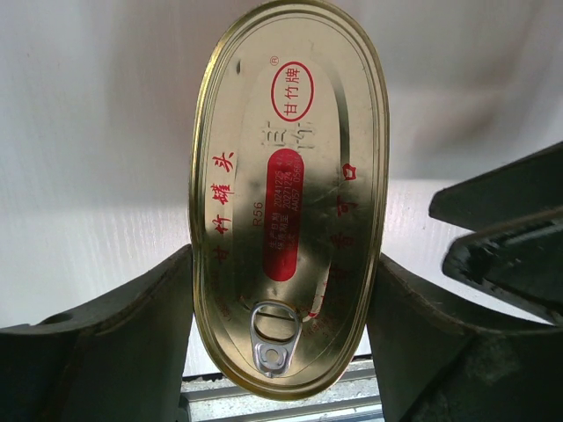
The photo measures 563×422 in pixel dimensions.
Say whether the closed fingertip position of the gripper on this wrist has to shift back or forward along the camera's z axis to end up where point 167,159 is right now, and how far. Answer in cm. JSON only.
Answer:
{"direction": "forward", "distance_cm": 2.2}

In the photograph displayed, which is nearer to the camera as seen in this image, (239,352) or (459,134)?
(239,352)

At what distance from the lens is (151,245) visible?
188 millimetres

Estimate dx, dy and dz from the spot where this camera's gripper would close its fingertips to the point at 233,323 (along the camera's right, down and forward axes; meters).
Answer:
(-0.017, 0.024, -0.020)

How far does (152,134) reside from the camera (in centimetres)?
16.6

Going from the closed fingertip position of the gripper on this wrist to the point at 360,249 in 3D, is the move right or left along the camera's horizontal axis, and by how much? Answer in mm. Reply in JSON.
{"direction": "right", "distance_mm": 28}

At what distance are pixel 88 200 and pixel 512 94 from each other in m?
0.236

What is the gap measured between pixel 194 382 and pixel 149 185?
13.9cm

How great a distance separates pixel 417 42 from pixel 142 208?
0.165 m

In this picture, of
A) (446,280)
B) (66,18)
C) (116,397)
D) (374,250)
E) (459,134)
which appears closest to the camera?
(116,397)

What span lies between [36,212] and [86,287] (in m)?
0.049

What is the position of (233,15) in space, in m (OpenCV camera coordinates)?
(-0.023, -0.088, 0.152)

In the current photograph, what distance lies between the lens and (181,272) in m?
0.120

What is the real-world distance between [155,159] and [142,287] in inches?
3.55

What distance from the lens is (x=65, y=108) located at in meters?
0.155

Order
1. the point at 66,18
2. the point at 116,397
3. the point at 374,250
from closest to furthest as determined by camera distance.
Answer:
the point at 116,397, the point at 374,250, the point at 66,18

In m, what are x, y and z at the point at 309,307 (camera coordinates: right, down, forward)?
(0.009, 0.034, 0.123)

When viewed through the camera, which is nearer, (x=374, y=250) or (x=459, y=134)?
(x=374, y=250)

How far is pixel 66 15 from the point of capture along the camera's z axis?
0.465 feet

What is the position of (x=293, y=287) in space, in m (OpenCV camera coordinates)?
(0.003, 0.027, 0.123)

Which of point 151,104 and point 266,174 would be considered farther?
point 151,104

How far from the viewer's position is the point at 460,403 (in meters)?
0.068

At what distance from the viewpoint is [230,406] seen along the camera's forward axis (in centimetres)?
24.0

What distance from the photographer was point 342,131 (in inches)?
4.39

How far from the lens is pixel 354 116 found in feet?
0.361

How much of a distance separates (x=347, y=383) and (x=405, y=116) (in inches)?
7.66

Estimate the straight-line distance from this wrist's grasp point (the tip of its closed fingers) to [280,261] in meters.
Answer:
0.027
